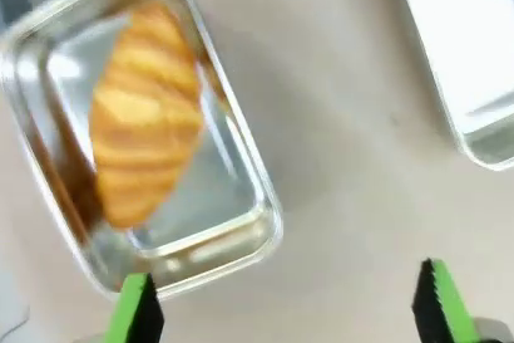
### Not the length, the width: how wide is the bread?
About 2.7 inches.

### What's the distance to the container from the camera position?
About 12.1 inches.

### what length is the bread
About 5.5 inches.

